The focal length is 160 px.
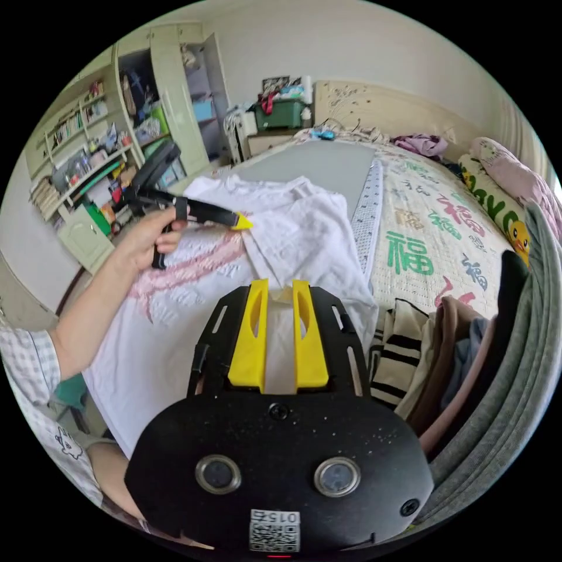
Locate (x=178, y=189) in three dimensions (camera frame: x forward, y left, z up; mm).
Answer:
(1801, 1428, 1337)

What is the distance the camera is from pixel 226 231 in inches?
12.41

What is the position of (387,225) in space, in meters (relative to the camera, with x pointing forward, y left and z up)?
(0.304, -0.230, 0.135)

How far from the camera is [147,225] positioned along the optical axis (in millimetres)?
192

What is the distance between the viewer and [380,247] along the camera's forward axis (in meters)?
0.271

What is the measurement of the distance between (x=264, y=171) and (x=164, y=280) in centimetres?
51.9

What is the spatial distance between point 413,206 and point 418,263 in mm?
241

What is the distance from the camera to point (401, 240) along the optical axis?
27.6cm

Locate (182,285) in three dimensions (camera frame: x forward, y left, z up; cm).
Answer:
(24.8, 16.5, 0.2)

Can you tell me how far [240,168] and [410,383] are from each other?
89.3cm

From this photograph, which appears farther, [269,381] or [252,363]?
[269,381]

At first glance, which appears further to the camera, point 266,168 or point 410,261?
point 266,168

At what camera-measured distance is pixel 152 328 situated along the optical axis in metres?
0.206

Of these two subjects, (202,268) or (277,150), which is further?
(277,150)

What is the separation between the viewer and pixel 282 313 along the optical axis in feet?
0.680

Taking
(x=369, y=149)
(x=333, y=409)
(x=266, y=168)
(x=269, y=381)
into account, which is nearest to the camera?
(x=333, y=409)

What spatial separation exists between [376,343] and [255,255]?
0.726 ft

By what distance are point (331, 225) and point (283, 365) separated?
0.773 feet

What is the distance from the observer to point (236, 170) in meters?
0.646

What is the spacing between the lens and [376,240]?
0.277m

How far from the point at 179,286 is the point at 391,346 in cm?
32.5

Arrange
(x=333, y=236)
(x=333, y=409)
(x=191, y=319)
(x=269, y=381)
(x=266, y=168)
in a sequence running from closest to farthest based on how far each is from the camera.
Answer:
(x=333, y=409)
(x=269, y=381)
(x=191, y=319)
(x=333, y=236)
(x=266, y=168)

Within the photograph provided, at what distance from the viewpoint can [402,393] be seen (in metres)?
0.129
